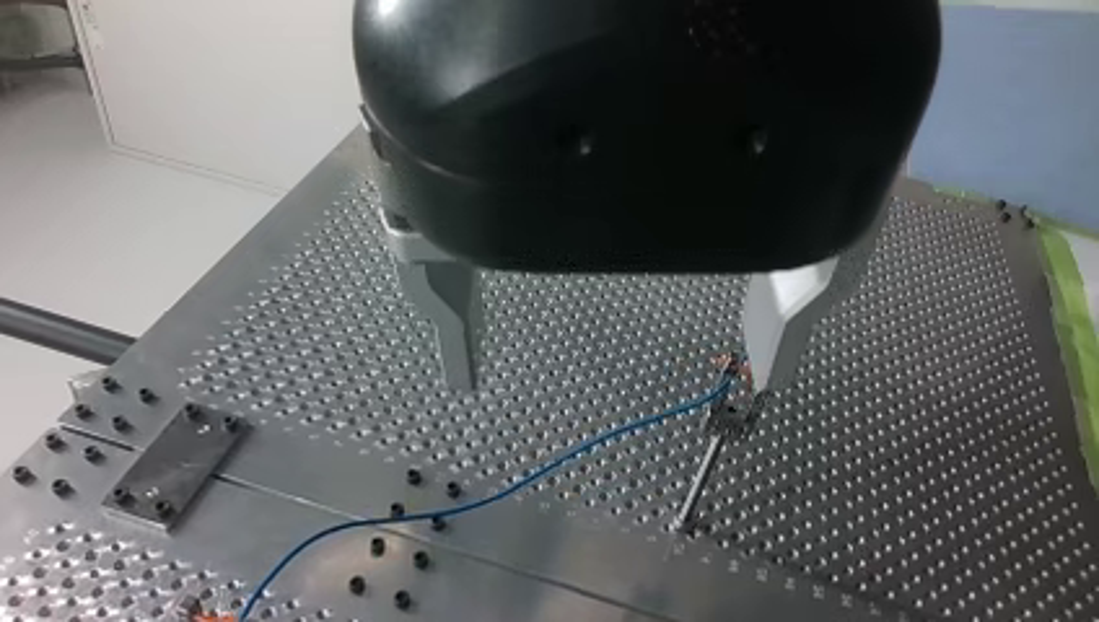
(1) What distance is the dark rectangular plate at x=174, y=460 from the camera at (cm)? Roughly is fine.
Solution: Looks like 55 centimetres.
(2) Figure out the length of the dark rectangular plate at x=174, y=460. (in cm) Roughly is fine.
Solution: I make the dark rectangular plate at x=174, y=460 about 10 centimetres.
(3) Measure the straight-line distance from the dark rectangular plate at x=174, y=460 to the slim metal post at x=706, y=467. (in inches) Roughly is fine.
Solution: Close to 14 inches.
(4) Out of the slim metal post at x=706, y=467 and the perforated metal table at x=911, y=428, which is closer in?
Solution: The slim metal post is nearer the lens.
